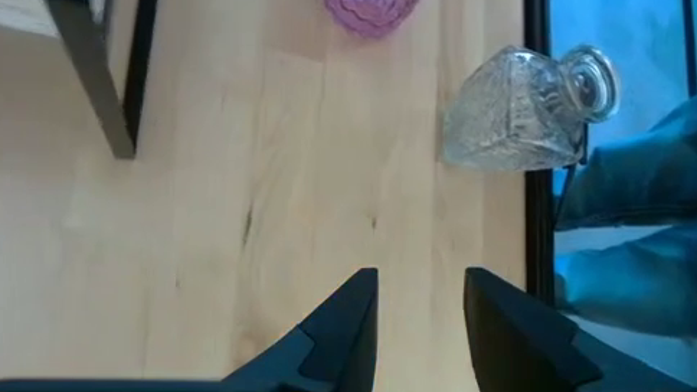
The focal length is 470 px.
### For this image, determine the depth of the surface at <683, 154>. Use a full sentence.
The z-distance from the camera to the surface at <683, 154> is 0.636m.

### Find the depth of the surface at <81, 162>. Tell me briefly.
The scene depth at the surface at <81, 162> is 0.270m.

### Could you estimate how far the surface at <144, 95> is from the camera? Tell me briefly.
From the lens, the surface at <144, 95> is about 0.288m away.

### Next, the distance between the surface at <91, 264> and the surface at <608, 97>. Use a full sentence.
The vector from the surface at <91, 264> to the surface at <608, 97> has a length of 0.308m.

